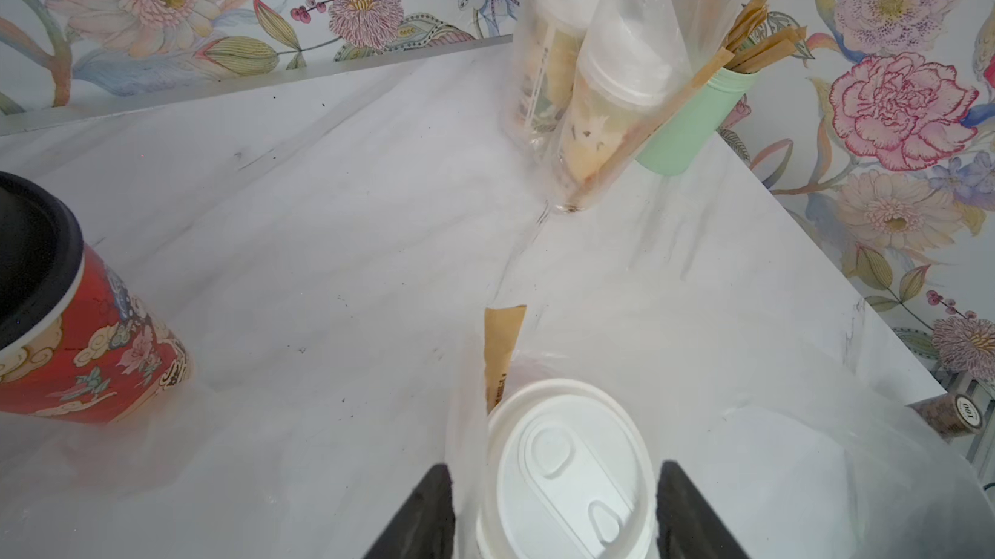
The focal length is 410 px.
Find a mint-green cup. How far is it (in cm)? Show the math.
Position in the image: (673, 146)
Edges: (654, 171), (733, 71)
Span in the image = √((733 - 654)² + (171 - 71)²) = 127 px
Real span ≈ 14.6 cm
Depth = focal length · real span / span in the image = 410 · 14.6 / 127 = 47.1 cm
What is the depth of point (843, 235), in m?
0.613
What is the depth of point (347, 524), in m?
0.288
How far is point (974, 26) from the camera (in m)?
0.440
